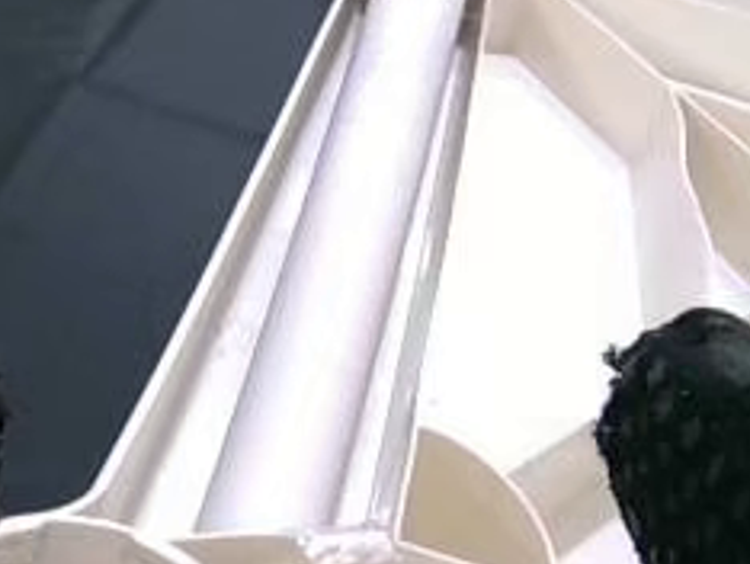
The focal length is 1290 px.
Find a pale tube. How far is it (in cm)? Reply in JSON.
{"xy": [283, 469], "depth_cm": 23.9}
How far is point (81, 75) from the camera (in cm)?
43.1
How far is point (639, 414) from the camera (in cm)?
9.5
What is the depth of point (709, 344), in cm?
8.9
